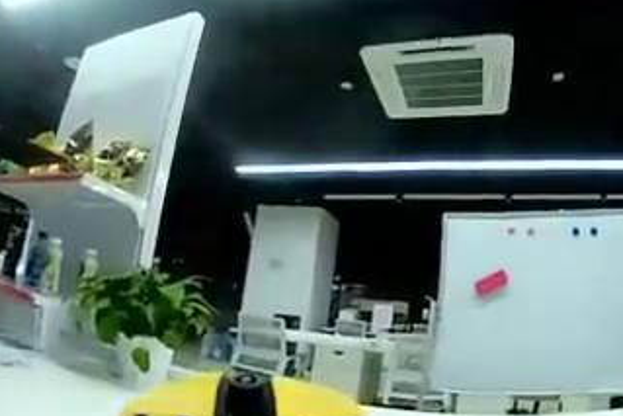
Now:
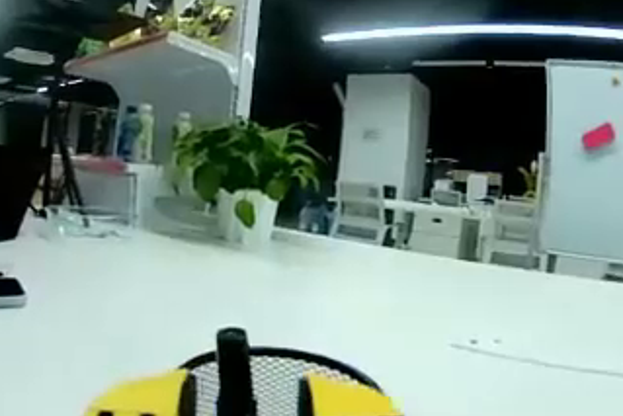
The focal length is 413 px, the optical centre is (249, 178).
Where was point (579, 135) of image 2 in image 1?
[472, 283]
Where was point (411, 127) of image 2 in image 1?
[317, 258]
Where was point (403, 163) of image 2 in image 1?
[308, 292]
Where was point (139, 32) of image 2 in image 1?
[57, 167]
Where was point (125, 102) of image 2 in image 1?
[37, 224]
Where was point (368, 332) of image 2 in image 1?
out of view
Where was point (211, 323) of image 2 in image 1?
out of view
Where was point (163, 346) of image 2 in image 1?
out of view
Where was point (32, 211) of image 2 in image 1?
out of view
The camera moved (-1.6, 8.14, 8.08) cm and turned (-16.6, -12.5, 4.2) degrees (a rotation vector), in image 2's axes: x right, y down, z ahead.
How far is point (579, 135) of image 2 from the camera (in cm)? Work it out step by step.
Same point in image 1: (472, 283)
Lens distortion: too large to triangulate
Depth ≈ 92.1 cm
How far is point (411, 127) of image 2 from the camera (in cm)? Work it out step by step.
Same point in image 1: (317, 258)
Lens distortion: too large to triangulate
Depth ≈ 503.3 cm
